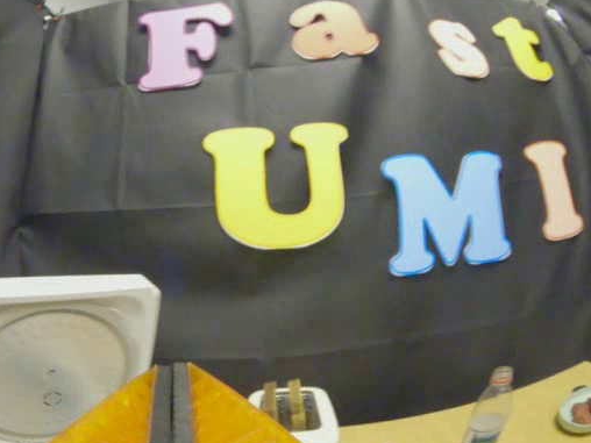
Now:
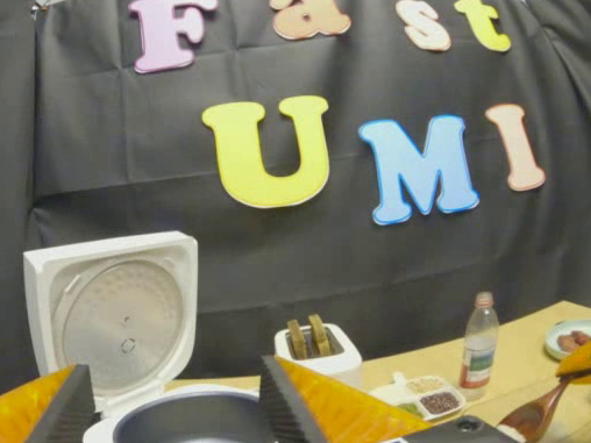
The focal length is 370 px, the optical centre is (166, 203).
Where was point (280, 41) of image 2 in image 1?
[299, 61]
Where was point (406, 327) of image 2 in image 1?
[414, 390]
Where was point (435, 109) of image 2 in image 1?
[469, 145]
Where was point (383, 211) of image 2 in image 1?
[402, 259]
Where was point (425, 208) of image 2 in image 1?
[450, 258]
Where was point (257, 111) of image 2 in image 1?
[265, 138]
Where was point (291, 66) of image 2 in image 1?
[309, 90]
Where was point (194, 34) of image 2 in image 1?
[205, 51]
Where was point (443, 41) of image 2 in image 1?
[481, 67]
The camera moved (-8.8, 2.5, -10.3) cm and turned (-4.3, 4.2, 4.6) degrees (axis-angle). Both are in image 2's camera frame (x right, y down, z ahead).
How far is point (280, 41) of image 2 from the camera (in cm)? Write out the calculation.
Same point in image 1: (299, 61)
Lens distortion: too large to triangulate
Depth by eye ≈ 97.5 cm
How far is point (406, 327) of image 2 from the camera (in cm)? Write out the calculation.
Same point in image 1: (414, 390)
Lens distortion: too large to triangulate
Depth by eye ≈ 79.5 cm
